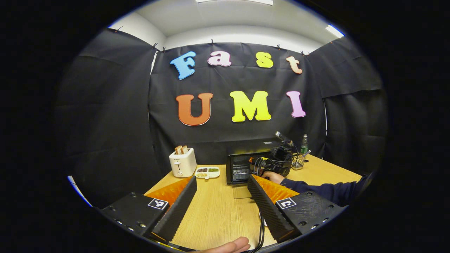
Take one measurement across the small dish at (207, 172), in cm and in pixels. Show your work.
True size ~ 14.3 cm
Edges: (195, 173), (220, 172)
Apparent size = sqrt((220 - 195)**2 + (173 - 172)**2) = 25 px
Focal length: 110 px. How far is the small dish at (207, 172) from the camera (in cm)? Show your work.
Depth = focal length * true size / apparent size = 110 * 14.3 / 25 = 62.9 cm
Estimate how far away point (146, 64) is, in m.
0.626
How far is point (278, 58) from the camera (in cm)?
82.3
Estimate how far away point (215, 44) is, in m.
0.848
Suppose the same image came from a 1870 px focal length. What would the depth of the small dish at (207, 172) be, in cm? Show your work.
Depth = focal length * true size / apparent size = 1870 * 14.3 / 25 = 1069.6 cm
